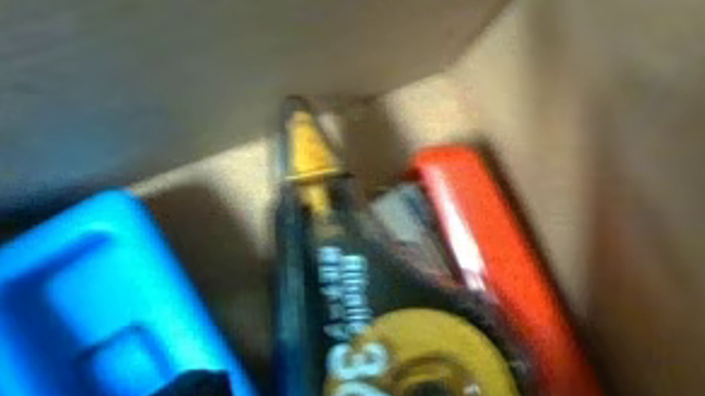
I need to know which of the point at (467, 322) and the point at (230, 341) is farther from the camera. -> The point at (230, 341).
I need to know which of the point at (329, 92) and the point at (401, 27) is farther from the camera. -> The point at (329, 92).
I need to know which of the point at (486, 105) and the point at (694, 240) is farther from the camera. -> The point at (486, 105).
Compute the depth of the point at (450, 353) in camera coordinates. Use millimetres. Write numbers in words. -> One hundred eleven millimetres.
